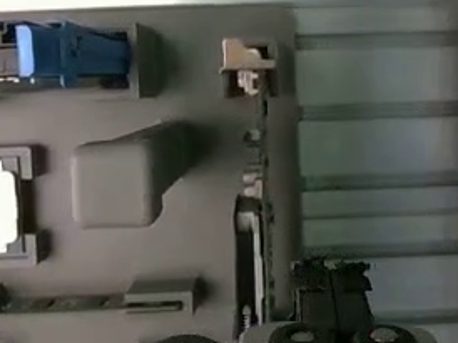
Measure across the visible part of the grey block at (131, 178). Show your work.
Physical size ~ 3.2 cm
Endpoints: (130, 134), (133, 226)
Size in the image = sqrt((133 - 130)**2 + (226 - 134)**2) = 92 px
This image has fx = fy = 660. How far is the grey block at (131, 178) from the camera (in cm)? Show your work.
Distance = focal length * physical size / size in the image = 660 * 3.2 / 92 = 23.0 cm
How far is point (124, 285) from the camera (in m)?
0.368
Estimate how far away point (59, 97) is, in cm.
36.4
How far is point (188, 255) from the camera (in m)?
0.368
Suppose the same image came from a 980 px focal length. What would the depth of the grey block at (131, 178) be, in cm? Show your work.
Distance = focal length * physical size / size in the image = 980 * 3.2 / 92 = 34.1 cm
